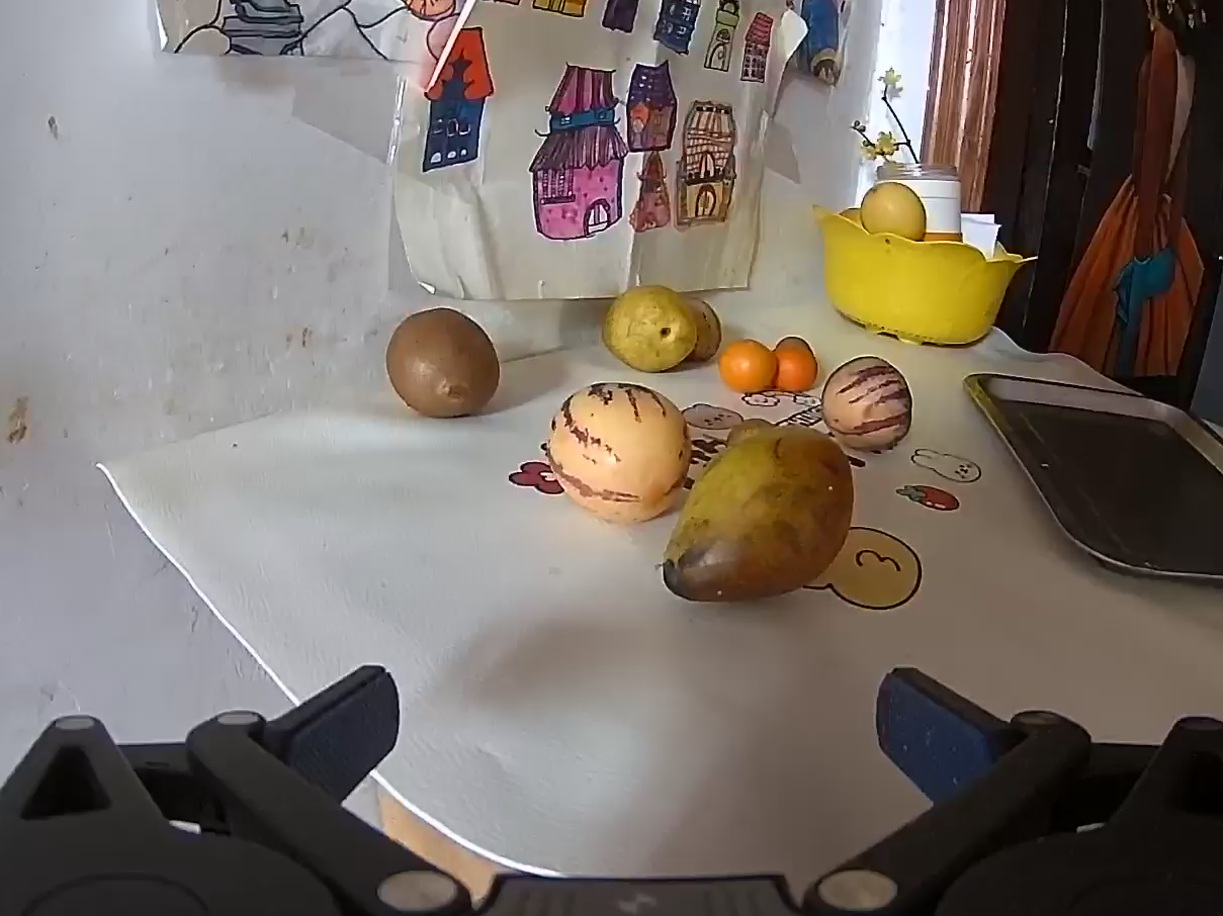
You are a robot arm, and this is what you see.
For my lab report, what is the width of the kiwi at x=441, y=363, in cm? 5.3 cm.
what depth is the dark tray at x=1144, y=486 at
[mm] 384 mm.
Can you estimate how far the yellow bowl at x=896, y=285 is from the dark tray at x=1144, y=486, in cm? 29.4 cm.
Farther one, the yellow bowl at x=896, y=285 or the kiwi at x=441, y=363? The yellow bowl.
